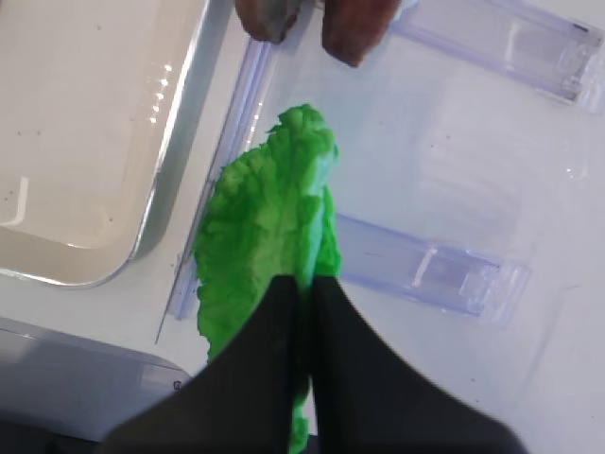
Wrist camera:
closest between the surface at (76,282) and the surface at (459,314) - The surface at (76,282)
sensor-to-surface at (375,392) distance - 0.07 metres
estimated depth of the surface at (332,110) - 0.23 metres
distance between the surface at (76,282) and the surface at (243,130) - 0.10 metres
the surface at (243,130) depth - 0.22 metres
the surface at (177,51) distance to camera - 0.21 metres
measured depth of the surface at (353,41) - 0.15 metres
the surface at (177,51) → the surface at (375,392) length - 0.19 metres
